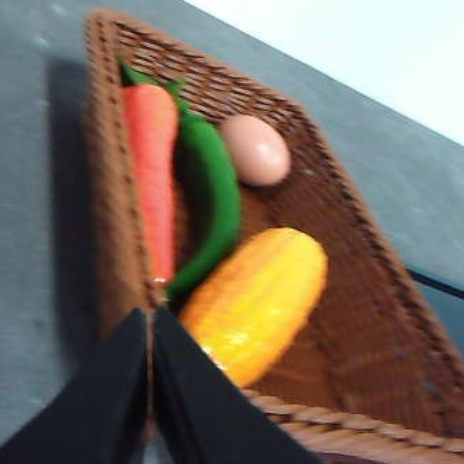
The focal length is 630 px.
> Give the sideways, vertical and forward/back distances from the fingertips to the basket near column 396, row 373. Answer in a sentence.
The move is 12.6 centimeters right, 13.9 centimeters down and 16.3 centimeters forward.
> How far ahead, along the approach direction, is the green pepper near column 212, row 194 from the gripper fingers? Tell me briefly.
Close to 23.5 centimeters.
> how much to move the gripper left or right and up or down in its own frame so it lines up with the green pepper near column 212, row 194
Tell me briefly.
You'd move 3.5 centimeters right and 6.9 centimeters down.
